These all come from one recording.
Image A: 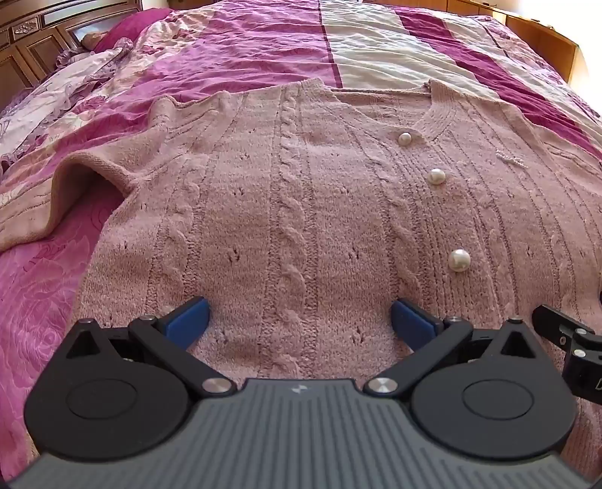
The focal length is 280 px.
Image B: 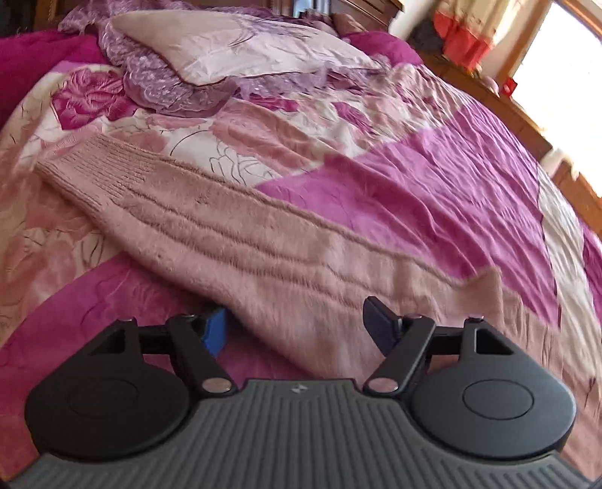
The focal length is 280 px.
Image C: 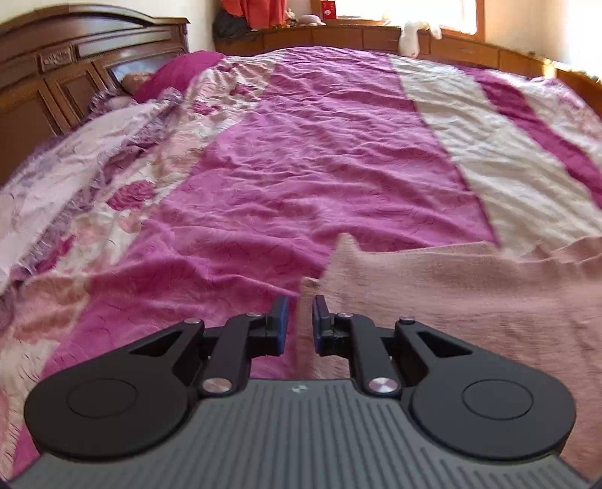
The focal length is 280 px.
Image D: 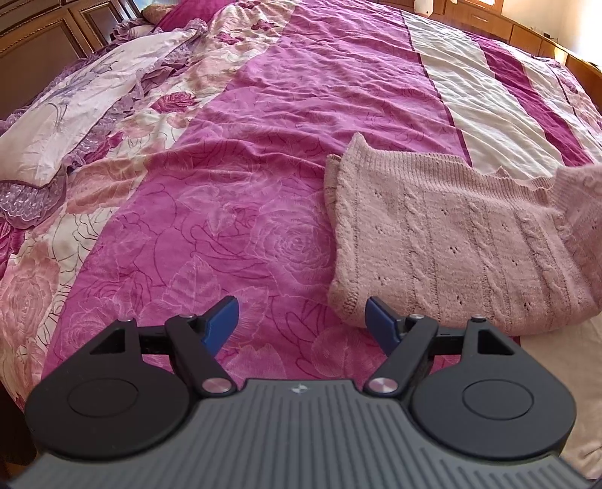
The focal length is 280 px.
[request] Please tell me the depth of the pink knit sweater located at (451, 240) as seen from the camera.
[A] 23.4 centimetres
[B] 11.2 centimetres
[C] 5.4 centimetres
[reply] A
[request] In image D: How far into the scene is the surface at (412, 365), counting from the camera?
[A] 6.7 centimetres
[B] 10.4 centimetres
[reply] A
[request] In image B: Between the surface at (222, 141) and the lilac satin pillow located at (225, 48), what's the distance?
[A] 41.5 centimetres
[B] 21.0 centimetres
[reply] B
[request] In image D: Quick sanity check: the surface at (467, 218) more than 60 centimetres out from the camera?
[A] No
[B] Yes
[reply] A
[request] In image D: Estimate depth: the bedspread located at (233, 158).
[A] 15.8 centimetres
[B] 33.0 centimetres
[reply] B
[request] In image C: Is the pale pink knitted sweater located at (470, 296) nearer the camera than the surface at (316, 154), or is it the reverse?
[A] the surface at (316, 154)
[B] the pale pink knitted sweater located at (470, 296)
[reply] B
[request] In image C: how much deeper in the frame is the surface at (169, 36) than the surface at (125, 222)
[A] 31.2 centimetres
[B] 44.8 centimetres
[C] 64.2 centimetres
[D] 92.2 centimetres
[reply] D
